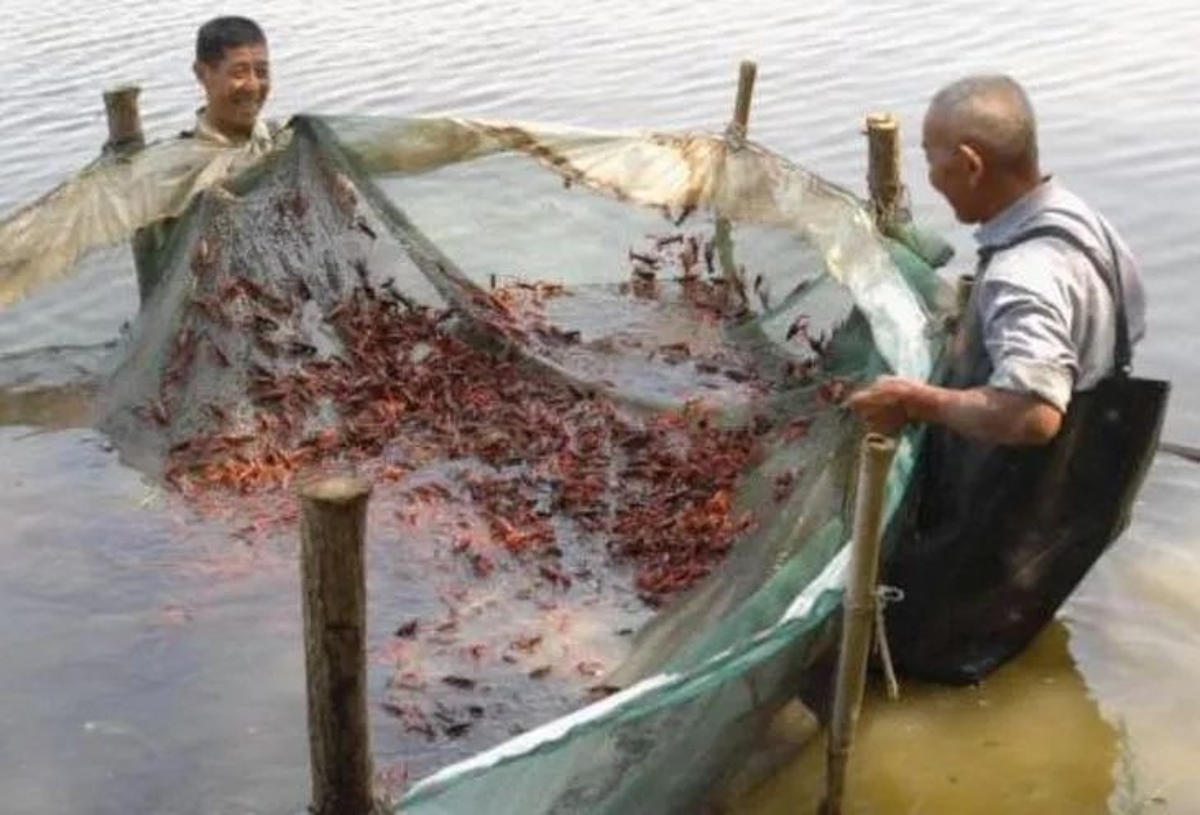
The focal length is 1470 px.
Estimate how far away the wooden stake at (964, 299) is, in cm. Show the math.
Endpoints: (968, 273), (957, 318)
Real size ≈ 16.8 cm
Apparent size = √((968 - 957)² + (318 - 273)²) = 46 px
Depth = focal length × real size / apparent size = 1470 × 16.8 / 46 = 536.9 cm
